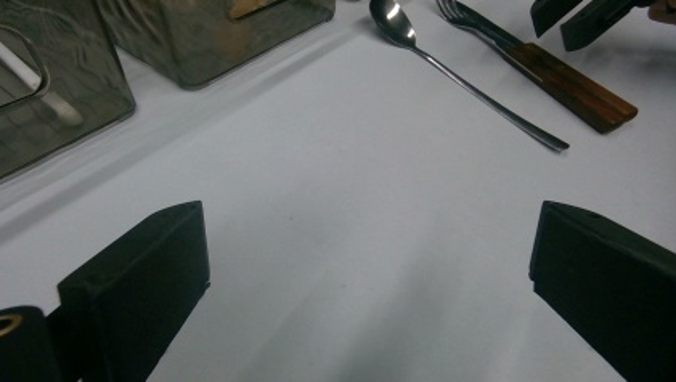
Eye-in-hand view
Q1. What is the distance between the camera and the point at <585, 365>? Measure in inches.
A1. 5.4 inches

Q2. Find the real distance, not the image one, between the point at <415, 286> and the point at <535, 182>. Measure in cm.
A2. 10.3 centimeters

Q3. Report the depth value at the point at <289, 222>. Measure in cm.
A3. 16.1 centimeters

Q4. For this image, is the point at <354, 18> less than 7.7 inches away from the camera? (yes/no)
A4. no

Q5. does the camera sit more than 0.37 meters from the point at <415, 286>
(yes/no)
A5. no

